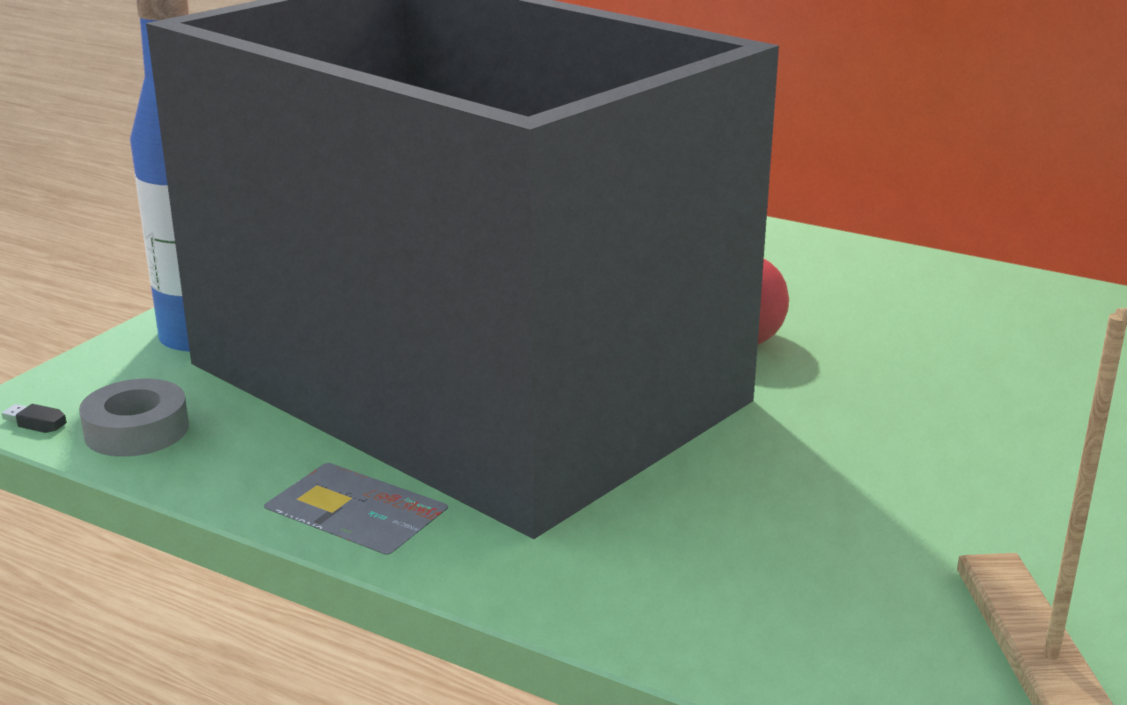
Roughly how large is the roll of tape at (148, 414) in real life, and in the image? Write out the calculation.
True span ≈ 5.8 cm
Endpoints: (81, 426), (186, 408)
Apparent span = √((186 - 81)² + (426 - 408)²) = 107 px
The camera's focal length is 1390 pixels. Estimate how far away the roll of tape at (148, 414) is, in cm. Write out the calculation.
Distance from the camera = focal length · true span / apparent span = 1390 · 5.8 / 107 = 75.3 cm
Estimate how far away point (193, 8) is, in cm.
445.3
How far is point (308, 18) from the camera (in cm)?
87.0
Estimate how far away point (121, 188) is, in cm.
295.9
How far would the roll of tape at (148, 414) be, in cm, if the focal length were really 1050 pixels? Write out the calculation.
Distance from the camera = focal length · true span / apparent span = 1050 · 5.8 / 107 = 56.9 cm
